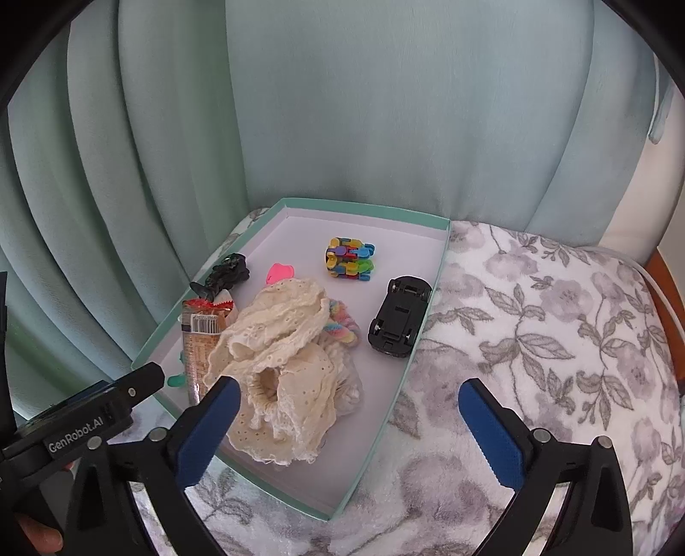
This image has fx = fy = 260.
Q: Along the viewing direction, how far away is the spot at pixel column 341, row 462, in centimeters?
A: 15.3cm
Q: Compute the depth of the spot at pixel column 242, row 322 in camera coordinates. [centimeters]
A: 13.1cm
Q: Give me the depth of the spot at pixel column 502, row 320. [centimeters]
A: 20.7cm
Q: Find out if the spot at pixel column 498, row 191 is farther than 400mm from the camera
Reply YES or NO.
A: NO
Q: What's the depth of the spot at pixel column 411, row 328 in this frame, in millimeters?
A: 184mm
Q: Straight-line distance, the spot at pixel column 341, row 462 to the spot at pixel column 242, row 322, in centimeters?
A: 11.2cm
